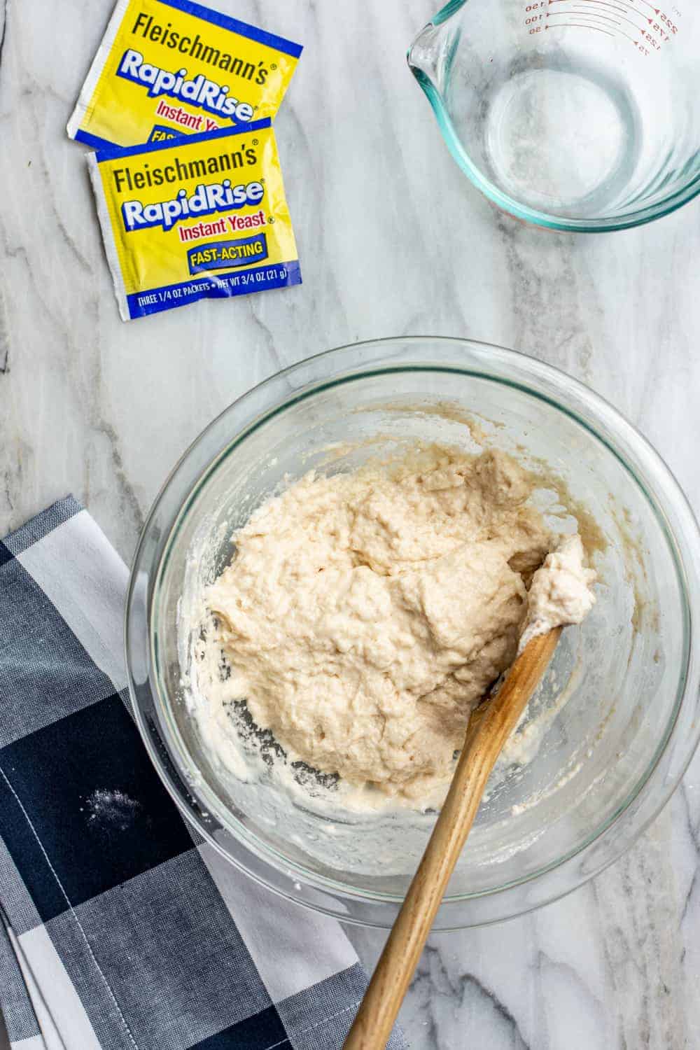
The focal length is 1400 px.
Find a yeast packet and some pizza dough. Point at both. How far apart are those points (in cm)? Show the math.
Yeast packet: at (194, 218), depth ≈ 62.5 cm
Pizza dough: at (385, 610), depth ≈ 57.3 cm
Gap in the image plane ≈ 19.1 cm
Depth gap = 62.5 − 57.3 = 5.2 cm
Total distance = √(gap in the image plane² + depth gap²) = √(19.1² + 5.2²) = 19.8 cm
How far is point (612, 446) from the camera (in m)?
0.55
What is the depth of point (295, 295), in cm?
62.5
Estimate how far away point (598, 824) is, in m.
0.56
